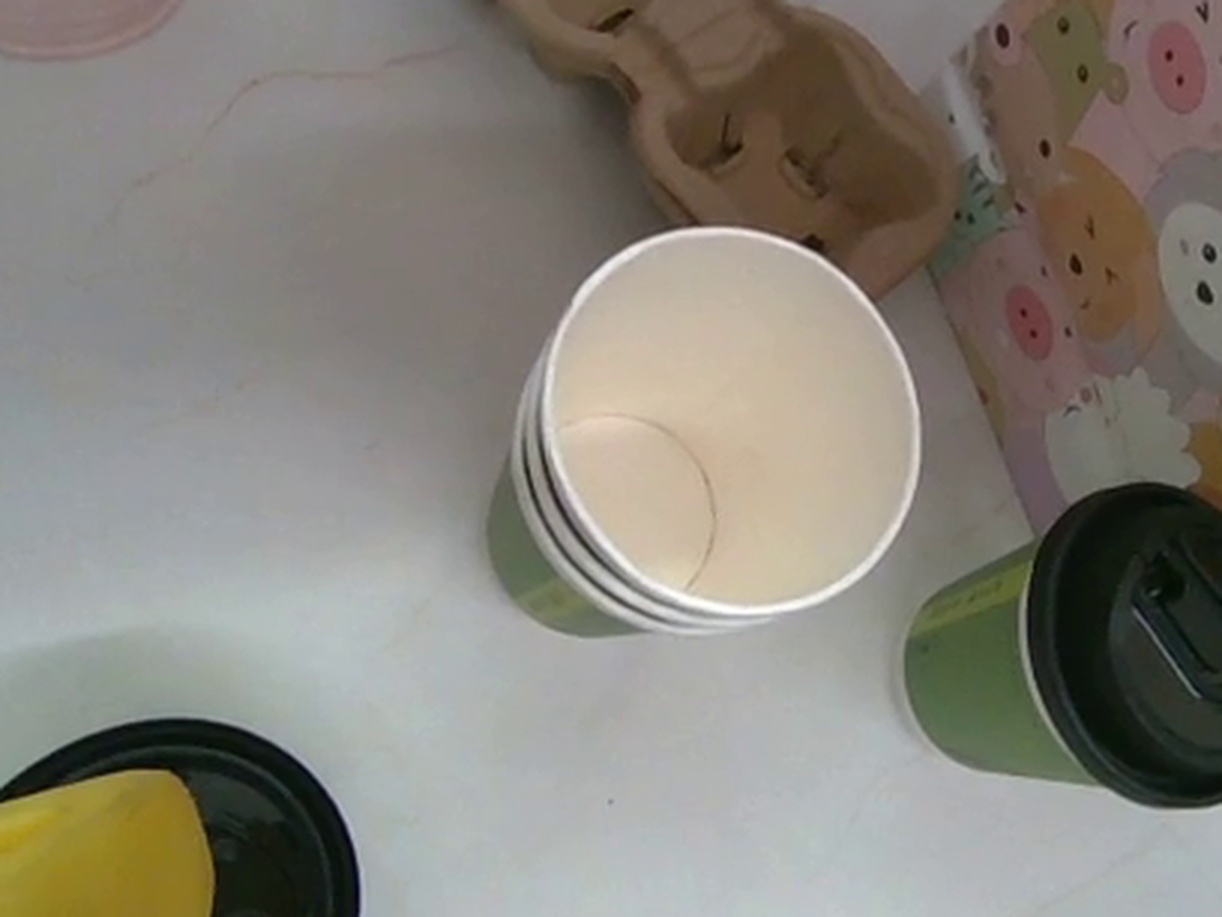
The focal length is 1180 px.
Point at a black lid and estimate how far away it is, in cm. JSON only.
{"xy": [1166, 630], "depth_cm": 31.0}
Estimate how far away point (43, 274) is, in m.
0.342
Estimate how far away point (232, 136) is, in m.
0.377
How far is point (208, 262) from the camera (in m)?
0.362
